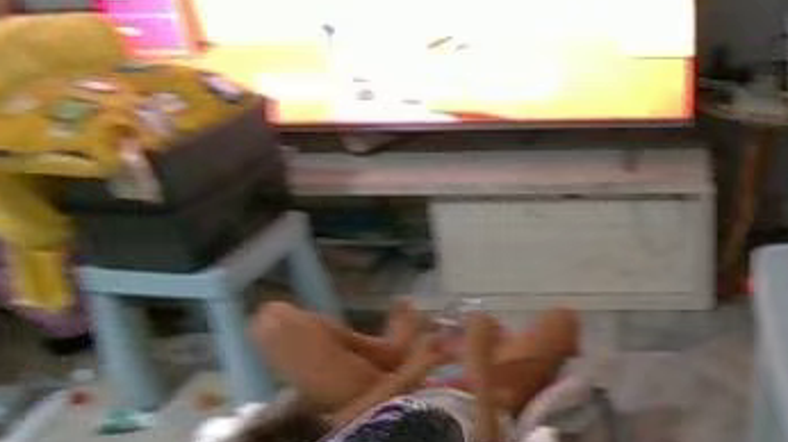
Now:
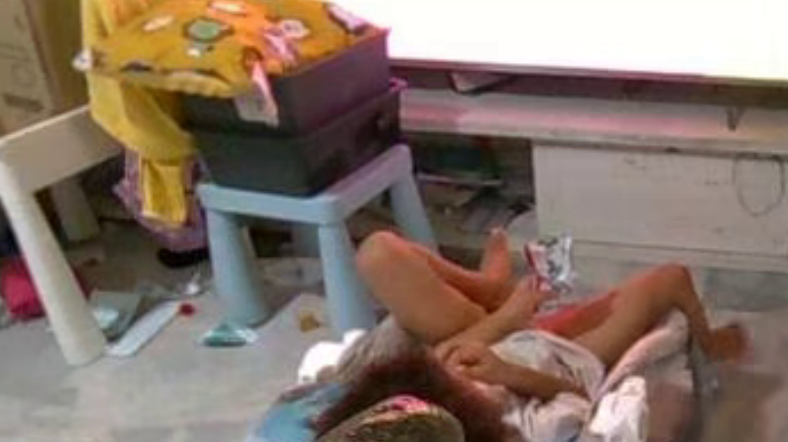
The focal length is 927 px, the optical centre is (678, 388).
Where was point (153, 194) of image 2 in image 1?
[31, 282]
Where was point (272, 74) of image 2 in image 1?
[148, 149]
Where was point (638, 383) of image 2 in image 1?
[548, 433]
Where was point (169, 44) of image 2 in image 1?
[31, 127]
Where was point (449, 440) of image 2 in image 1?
on the gripper
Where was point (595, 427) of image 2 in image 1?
out of view
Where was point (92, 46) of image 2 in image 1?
out of view
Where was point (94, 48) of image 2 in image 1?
out of view
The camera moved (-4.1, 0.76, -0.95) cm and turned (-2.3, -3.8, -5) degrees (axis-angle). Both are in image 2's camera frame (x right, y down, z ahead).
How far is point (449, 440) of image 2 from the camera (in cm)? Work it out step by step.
In image 1: it moves with the camera, so can't triangulate
Depth ≈ 9.9 cm
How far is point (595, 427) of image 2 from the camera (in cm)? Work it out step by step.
In image 1: out of view, so can't triangulate
Depth ≈ 100.5 cm
